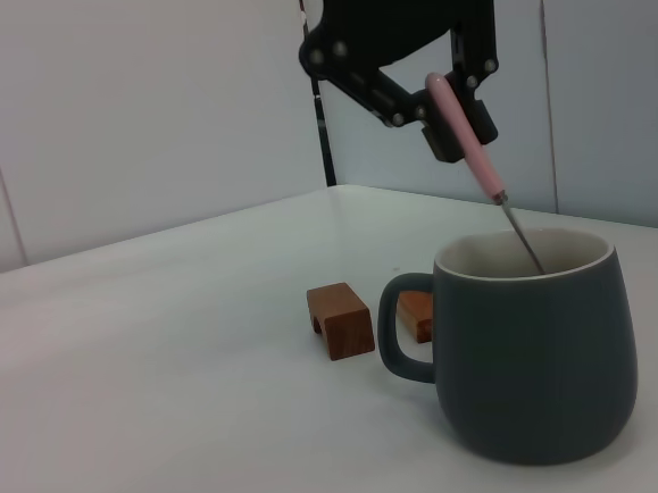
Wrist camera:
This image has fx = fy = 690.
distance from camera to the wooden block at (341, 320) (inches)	17
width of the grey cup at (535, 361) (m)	0.12
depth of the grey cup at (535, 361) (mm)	286
